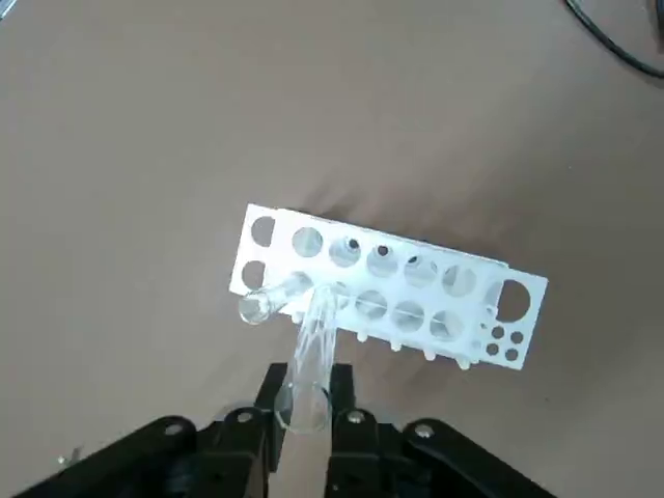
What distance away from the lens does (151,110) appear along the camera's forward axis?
401 mm

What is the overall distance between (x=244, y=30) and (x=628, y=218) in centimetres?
39.8

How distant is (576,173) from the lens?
36.3cm

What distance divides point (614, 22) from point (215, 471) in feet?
1.488

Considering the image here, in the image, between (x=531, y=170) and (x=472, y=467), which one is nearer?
(x=472, y=467)

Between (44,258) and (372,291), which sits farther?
(44,258)

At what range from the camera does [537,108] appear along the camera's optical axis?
1.187 ft

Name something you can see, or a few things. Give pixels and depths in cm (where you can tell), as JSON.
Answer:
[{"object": "white holed rack", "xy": [385, 296], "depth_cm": 29.1}, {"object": "glass test tube", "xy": [311, 348]}]

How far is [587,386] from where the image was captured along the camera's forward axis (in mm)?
377

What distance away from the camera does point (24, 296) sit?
1.423 ft

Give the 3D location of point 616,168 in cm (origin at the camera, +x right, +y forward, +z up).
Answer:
(25.5, 35.9, 7.8)

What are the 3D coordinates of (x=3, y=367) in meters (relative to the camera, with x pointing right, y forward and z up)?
(-0.366, 0.443, -0.126)

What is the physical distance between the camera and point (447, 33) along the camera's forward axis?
0.365m

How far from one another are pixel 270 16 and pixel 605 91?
0.314 m

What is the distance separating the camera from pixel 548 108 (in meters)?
0.361

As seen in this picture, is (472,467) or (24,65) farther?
(24,65)

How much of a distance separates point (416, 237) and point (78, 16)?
40.3 cm

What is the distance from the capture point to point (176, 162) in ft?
1.322
